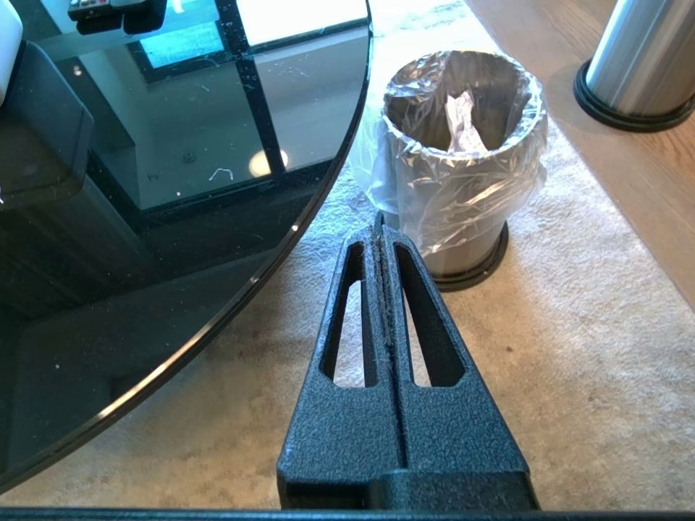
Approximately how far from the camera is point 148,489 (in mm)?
650

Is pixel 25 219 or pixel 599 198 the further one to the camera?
pixel 599 198

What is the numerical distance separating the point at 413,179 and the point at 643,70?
23.46 inches

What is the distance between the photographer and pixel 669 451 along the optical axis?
2.069 feet

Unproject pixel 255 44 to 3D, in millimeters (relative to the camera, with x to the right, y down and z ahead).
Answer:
(-89, -206, 452)

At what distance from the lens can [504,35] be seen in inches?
43.56

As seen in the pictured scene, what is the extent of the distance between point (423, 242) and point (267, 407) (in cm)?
33.7

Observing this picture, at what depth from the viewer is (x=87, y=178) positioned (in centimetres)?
37.9

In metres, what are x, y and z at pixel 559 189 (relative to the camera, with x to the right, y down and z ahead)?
(0.382, -0.128, 0.865)

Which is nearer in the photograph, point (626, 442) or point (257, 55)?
point (257, 55)

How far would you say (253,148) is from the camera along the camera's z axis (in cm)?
38.0

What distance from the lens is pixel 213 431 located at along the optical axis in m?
0.682

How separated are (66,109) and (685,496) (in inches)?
32.84

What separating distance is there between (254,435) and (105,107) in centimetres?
47.5

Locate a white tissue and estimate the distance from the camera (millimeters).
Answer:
(462,123), 670 millimeters

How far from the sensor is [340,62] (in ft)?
1.393

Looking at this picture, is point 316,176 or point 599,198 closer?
point 316,176

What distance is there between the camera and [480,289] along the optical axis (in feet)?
2.533
